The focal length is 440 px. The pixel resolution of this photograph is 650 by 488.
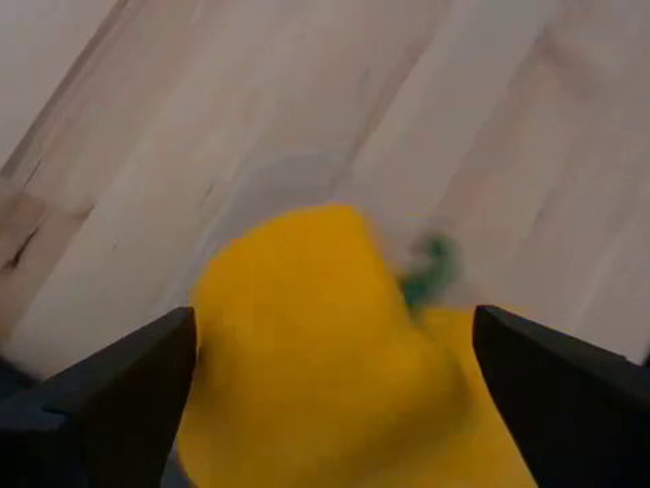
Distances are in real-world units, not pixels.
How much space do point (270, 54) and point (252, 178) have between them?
0.061 meters

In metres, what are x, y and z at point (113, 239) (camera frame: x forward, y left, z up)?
(0.203, 0.101, 0.002)

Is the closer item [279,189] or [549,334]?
[549,334]

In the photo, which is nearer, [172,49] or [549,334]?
[549,334]

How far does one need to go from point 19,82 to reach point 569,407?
9.68 inches

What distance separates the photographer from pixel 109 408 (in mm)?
65

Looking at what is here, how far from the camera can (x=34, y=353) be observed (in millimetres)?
197

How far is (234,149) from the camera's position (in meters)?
0.211

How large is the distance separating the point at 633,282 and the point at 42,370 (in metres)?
0.298

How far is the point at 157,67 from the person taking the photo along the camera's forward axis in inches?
8.15

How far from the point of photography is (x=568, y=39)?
0.235 metres

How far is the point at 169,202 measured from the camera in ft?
0.678

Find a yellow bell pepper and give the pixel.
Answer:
(310, 354)

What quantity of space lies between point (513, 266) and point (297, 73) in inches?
5.73

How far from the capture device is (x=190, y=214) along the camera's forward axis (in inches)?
8.18

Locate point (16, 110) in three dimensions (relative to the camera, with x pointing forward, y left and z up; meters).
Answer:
(0.198, 0.146, 0.063)

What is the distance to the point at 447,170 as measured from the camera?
0.225m

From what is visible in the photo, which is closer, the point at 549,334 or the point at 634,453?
the point at 634,453
